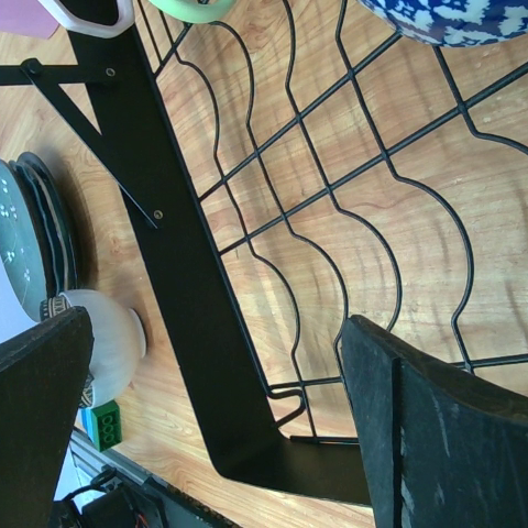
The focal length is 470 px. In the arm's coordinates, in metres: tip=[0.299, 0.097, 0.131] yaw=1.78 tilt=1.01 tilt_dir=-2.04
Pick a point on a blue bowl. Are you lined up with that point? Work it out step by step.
Blue bowl: pixel (443, 22)
Spot straight below the gripper: (419, 249)
Gap right in the image: about 0.028 m
Gap up in the image: about 0.087 m
Image right, in the arm's axes = (cos(yaw), sin(yaw)) = (cos(1.78), sin(1.78)) = (-0.208, 0.978)
Image up, in the arm's axes = (-sin(yaw), cos(yaw)) = (-0.978, -0.208)
Move = gap right * image right + gap up * image up = 0.028 * (-0.208, 0.978) + 0.087 * (-0.978, -0.208) = (-0.091, 0.009) m
New position = tip + move = (0.299, 0.097) + (-0.091, 0.009) = (0.208, 0.106) m
Length of the move = sqrt((-0.091)^2 + 0.009^2) = 0.091 m
Lined up (within 0.02 m)? 0.091 >= 0.02, so no
